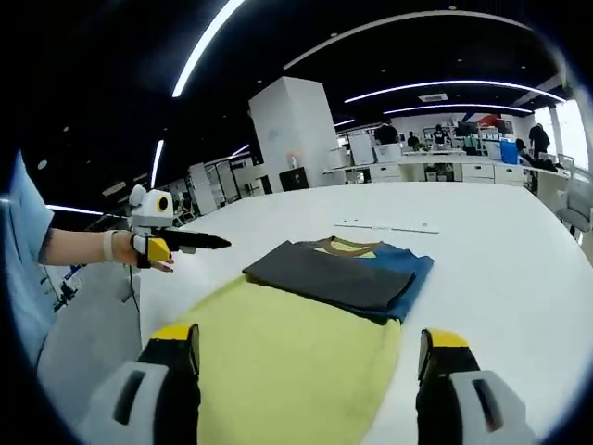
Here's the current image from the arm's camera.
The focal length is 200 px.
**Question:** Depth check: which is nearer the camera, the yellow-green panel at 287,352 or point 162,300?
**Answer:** yellow-green panel at 287,352

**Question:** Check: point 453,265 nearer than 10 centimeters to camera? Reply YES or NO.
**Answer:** NO

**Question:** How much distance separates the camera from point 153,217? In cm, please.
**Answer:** 25.1

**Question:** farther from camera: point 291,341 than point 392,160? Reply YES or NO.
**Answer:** NO

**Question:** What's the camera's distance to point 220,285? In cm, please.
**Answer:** 39.1

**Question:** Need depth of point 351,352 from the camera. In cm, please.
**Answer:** 18.3

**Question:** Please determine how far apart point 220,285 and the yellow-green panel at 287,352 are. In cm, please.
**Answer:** 25.5

